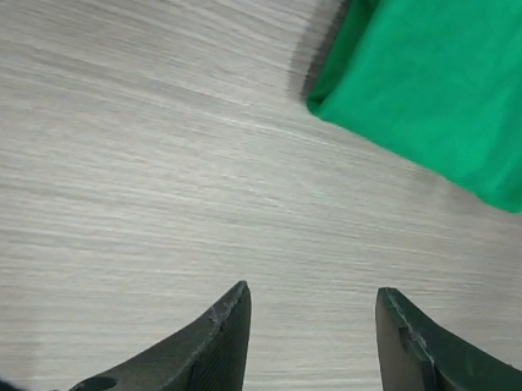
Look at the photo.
What left-right shift would put the TCP in line with the green cloth at 485,51?
Right 9.8 cm.
What's the forward offset of the green cloth at 485,51 from the fingertips along the tool axis?
18.0 cm.
